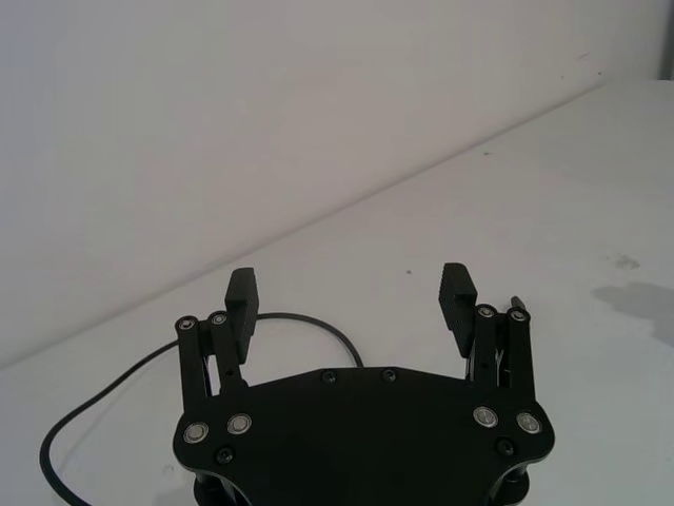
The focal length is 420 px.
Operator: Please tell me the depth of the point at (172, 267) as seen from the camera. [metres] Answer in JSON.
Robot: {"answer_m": 0.486}
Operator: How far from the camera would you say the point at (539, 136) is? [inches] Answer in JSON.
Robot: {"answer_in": 25.2}
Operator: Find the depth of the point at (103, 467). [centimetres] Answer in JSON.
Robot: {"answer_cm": 34.9}
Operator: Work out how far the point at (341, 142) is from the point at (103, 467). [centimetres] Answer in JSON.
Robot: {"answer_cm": 43.8}
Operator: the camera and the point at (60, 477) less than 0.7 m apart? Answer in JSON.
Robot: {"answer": true}
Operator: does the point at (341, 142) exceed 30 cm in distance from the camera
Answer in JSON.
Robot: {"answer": true}
